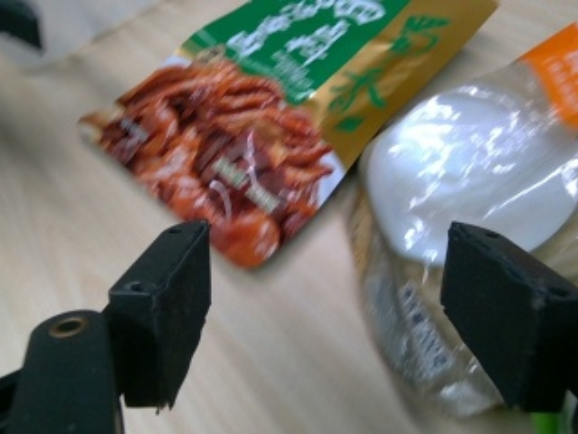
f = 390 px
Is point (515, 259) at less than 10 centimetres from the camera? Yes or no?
Yes.
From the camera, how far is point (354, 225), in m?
0.195 metres.
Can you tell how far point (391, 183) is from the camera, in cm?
17.3 centimetres.
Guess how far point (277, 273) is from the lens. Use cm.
18.5 centimetres.
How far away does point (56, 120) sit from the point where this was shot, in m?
0.260 metres.
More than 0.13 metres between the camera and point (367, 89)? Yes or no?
Yes.
